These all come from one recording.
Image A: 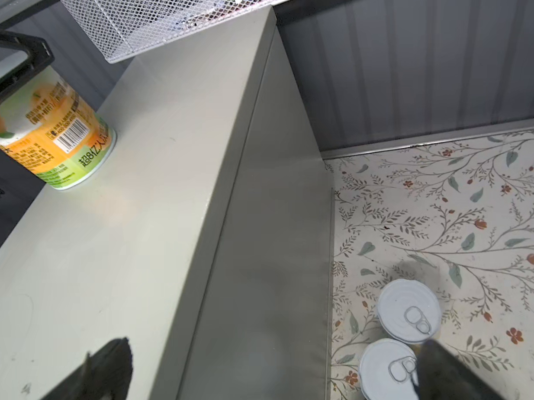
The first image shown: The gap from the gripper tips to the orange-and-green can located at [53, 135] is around 24.3 cm.
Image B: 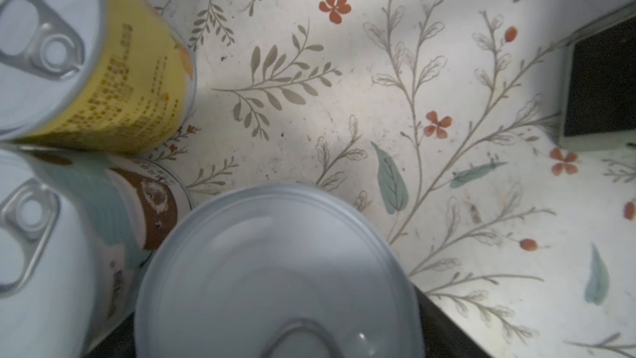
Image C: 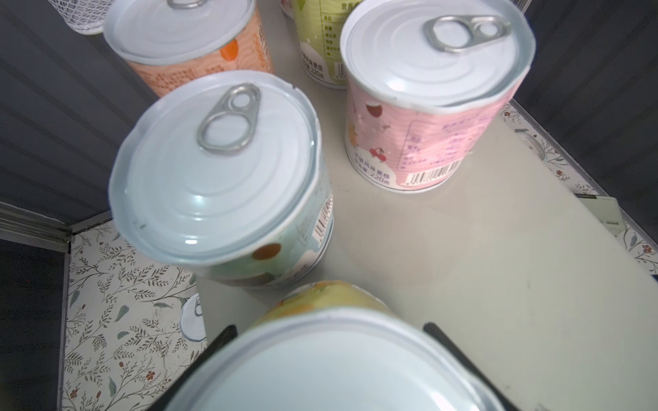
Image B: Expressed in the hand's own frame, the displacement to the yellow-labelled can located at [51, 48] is 7.1 cm left, 8.1 cm up and 1.8 cm forward.
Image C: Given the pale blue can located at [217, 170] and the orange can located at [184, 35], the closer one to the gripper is the pale blue can.
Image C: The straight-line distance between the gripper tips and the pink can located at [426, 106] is 9.2 cm.
